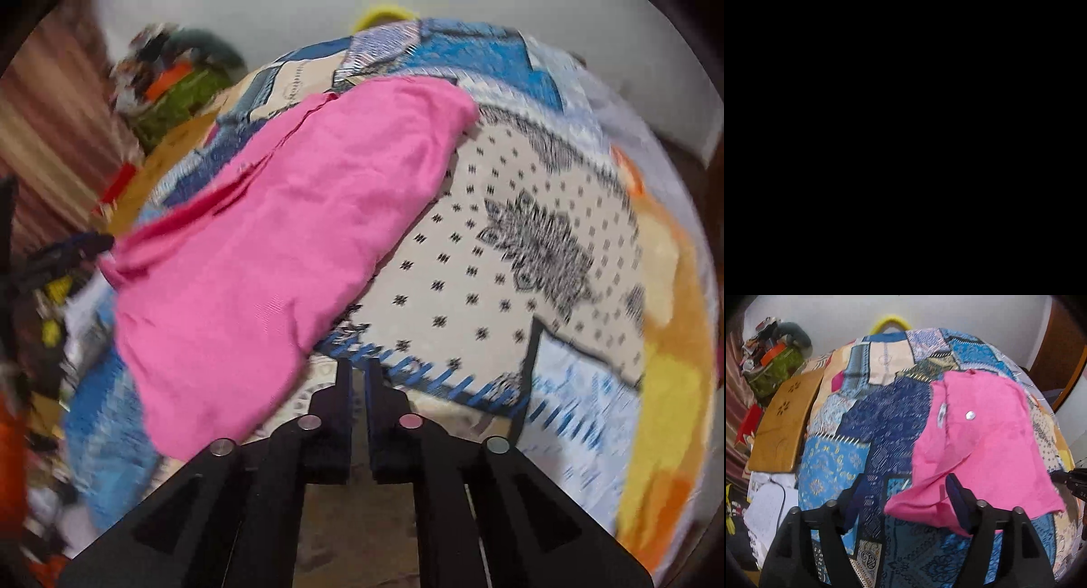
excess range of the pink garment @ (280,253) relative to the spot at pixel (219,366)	32 mm
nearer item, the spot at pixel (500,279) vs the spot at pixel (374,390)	The spot at pixel (374,390)
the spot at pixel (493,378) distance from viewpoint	113 mm
